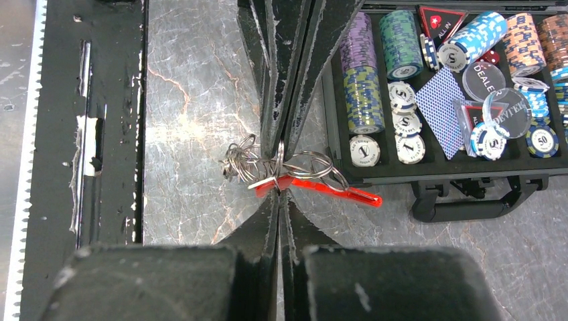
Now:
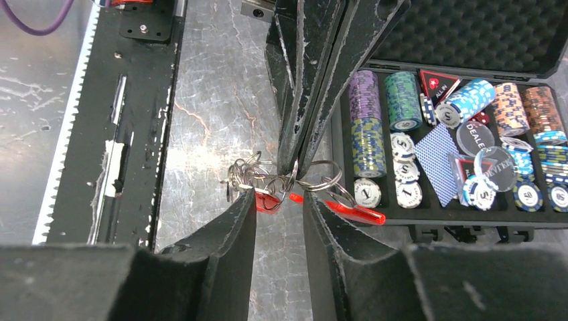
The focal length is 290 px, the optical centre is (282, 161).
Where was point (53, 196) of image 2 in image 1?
[28, 180]
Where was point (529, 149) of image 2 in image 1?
[545, 88]
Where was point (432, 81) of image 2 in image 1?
[433, 19]
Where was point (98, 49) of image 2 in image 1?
[55, 13]
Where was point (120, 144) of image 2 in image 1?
[94, 119]
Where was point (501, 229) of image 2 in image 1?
[512, 178]
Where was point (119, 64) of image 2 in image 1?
[80, 29]
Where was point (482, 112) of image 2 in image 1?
[491, 50]
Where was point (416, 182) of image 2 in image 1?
[419, 134]
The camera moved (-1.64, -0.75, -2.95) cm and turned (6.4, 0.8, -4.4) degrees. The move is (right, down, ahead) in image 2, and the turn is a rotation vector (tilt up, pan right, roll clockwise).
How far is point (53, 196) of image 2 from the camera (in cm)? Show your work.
In image 1: (28, 180)
Lens distortion: small
With the camera's turn undone = (28, 180) rotated by (-6.4, -0.8, 4.4) degrees = (16, 193)
Disparity in x = 16 − 53 = -37 px
Pixels from centre = 16 − 282 = -266 px
Depth = (focal length × move right − pixels from centre × move ahead) ÷ disparity = (290 × (-1.64) − (-266) × (-2.95)) ÷ (-37) = (-475.6 − 784.7) ÷ (-37) = -1260.3 ÷ (-37) = 34.1 cm
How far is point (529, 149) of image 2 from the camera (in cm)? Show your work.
In image 1: (545, 88)
Lens distortion: small
With the camera's turn undone = (545, 88) rotated by (-6.4, -0.8, 4.4) degrees = (537, 142)
Disparity in x = 537 − 529 = 8 px, too small to triangulate
Estimated depth ≈ 37.0 cm
